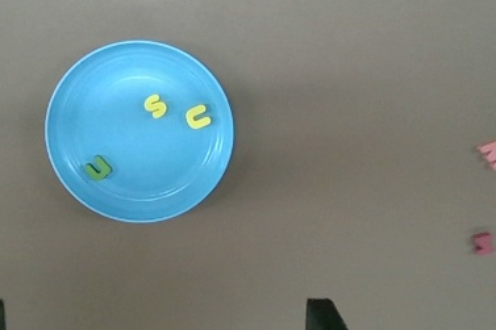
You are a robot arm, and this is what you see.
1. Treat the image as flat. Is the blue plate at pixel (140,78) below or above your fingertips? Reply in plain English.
The blue plate at pixel (140,78) appears above the fingertips in the image.
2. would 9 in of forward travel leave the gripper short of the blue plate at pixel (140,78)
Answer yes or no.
Yes.
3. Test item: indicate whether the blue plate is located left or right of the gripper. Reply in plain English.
My answer: left.
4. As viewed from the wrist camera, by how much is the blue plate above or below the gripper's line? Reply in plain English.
About 2.8 in up.
